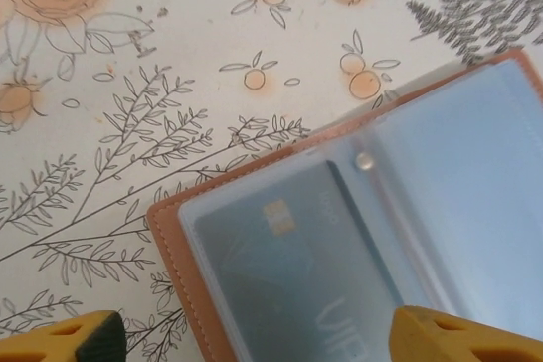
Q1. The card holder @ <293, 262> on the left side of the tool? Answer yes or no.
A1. No

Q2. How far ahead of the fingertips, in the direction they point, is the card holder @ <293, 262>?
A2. 3.9 cm more.

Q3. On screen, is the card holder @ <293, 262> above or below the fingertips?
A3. The card holder @ <293, 262> appears above the fingertips in the shot.

